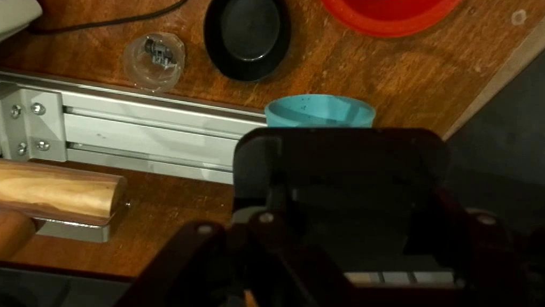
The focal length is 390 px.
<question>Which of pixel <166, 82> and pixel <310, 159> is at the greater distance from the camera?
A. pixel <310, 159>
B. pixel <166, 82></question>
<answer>B.</answer>
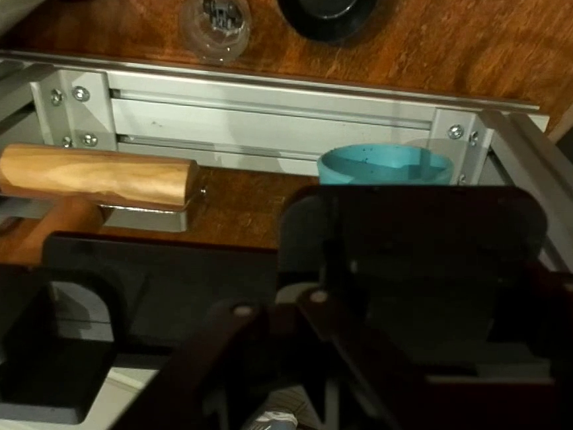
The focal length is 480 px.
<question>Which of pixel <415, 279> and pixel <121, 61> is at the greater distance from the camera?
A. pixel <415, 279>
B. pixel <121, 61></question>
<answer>B.</answer>
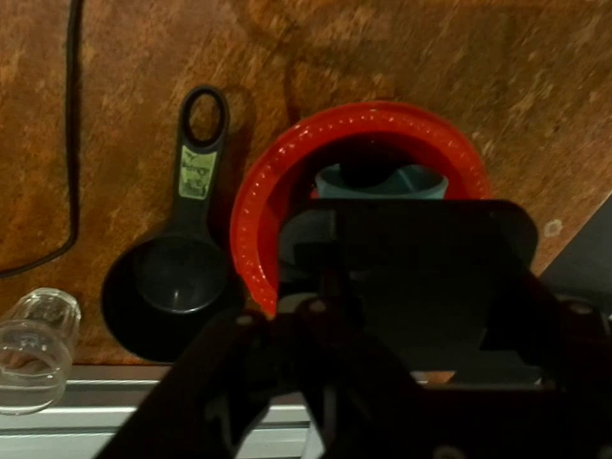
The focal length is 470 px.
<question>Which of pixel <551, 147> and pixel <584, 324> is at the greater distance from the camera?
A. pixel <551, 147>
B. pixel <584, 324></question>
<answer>A.</answer>
